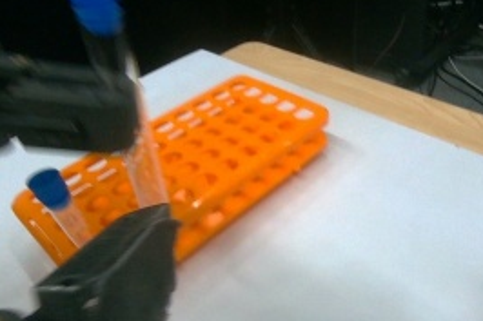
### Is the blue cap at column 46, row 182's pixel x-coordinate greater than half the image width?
No.

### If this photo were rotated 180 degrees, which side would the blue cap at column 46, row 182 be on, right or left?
Right.

